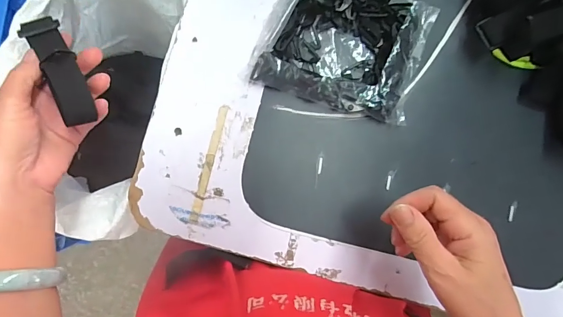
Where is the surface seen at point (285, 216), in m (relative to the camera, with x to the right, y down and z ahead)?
(0.004, 0.064, 0.404)

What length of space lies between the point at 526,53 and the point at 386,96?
0.174m

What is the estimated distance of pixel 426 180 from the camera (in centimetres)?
41.3

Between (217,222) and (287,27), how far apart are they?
22.5 cm

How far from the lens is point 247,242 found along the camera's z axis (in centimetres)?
39.7

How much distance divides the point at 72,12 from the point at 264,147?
1.257 feet

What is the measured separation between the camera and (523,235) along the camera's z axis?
0.417 meters

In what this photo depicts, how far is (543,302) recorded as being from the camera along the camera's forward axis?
41.5 cm

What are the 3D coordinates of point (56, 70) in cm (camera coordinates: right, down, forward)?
(-18.6, -7.2, 29.2)

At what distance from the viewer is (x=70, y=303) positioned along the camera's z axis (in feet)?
3.395

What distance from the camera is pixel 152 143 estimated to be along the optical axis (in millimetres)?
396

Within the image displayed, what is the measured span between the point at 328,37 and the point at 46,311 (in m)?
0.371

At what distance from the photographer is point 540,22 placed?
0.352 m

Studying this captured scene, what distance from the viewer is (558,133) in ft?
1.328

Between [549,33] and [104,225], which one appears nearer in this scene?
[549,33]

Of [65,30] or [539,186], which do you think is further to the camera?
[65,30]

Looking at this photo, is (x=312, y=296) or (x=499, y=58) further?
(x=499, y=58)

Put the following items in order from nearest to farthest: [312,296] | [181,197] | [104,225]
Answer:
1. [312,296]
2. [181,197]
3. [104,225]

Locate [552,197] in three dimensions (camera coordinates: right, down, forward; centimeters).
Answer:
(30.2, 4.4, 42.2)

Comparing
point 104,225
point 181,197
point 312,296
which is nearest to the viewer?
point 312,296

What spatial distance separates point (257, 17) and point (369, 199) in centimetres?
24.1

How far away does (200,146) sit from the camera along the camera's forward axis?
1.312 ft

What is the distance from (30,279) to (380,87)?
35.9 centimetres
